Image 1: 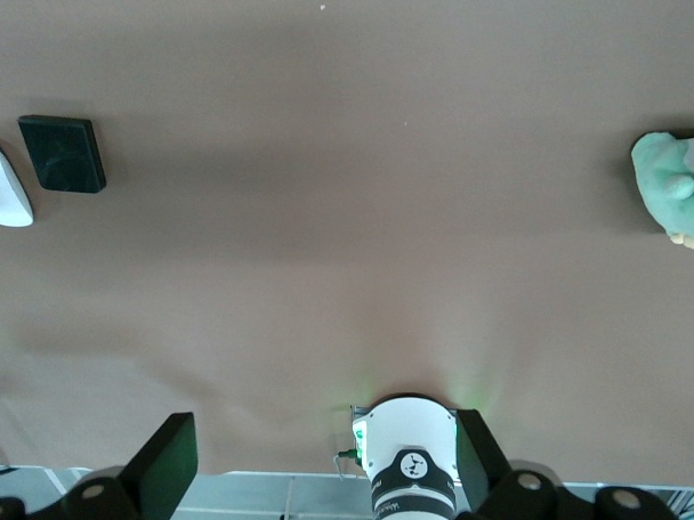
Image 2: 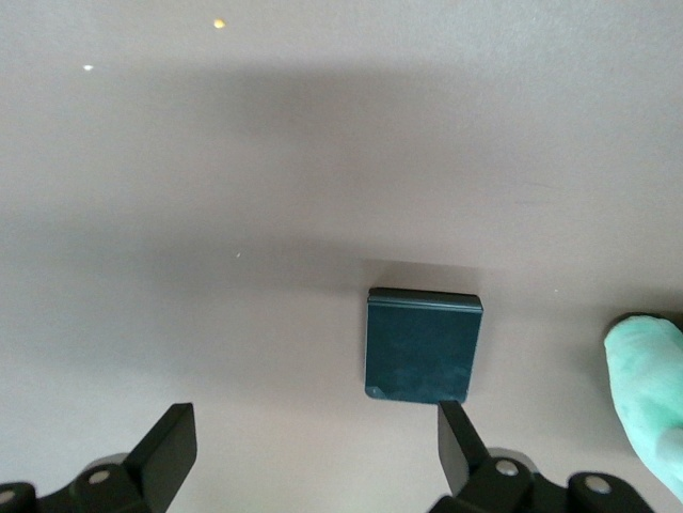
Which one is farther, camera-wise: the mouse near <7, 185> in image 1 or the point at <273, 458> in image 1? the point at <273, 458> in image 1
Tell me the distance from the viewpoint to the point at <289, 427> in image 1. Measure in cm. 76 centimeters
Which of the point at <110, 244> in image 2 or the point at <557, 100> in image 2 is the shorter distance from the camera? the point at <557, 100> in image 2
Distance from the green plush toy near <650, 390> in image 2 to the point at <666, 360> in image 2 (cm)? 2 centimeters
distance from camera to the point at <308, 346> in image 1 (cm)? 65 centimeters
